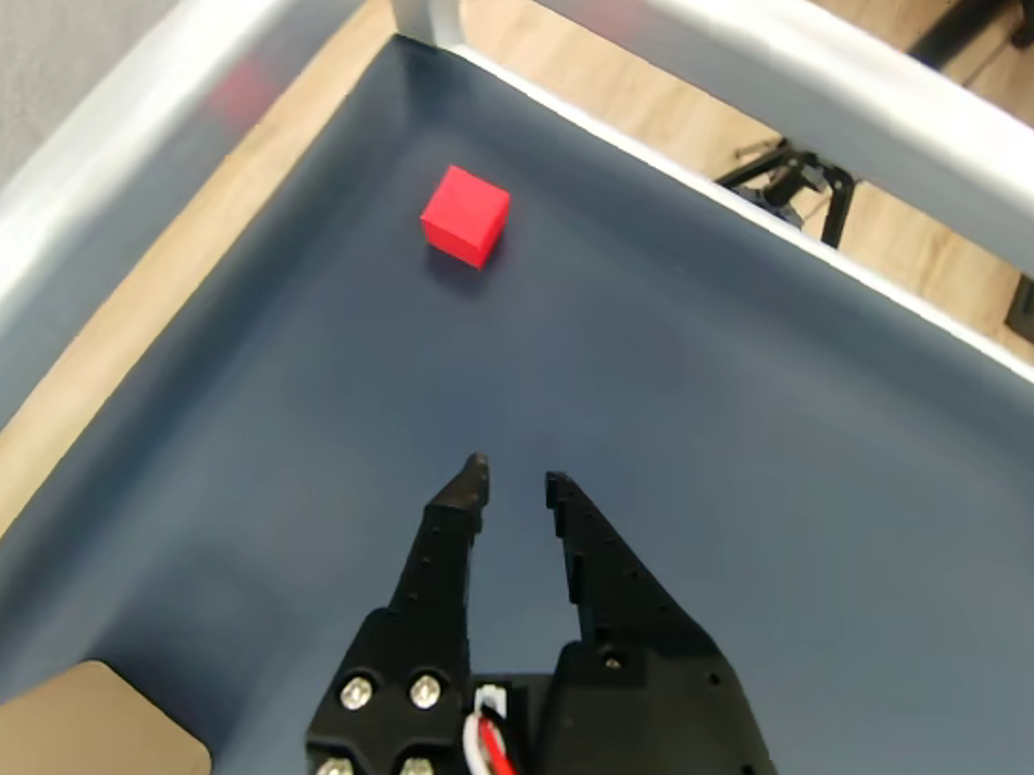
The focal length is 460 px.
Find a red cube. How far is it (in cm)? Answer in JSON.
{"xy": [465, 210], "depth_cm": 22.3}
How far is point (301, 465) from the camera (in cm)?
22.0
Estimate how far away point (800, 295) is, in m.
0.244
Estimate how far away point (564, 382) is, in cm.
23.1
